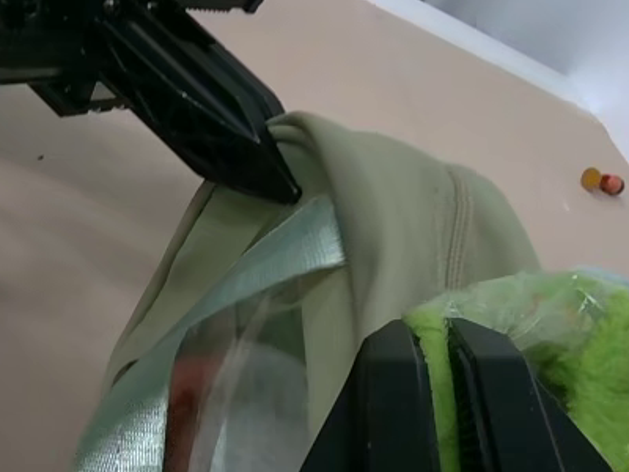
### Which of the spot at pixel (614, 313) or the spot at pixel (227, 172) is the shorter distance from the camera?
The spot at pixel (614, 313).

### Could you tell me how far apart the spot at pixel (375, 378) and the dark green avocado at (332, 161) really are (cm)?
I can't see the dark green avocado here.

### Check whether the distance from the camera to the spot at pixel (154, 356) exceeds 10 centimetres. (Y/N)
Y

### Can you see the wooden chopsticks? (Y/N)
N

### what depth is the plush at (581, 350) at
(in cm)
About 10 centimetres from the camera.

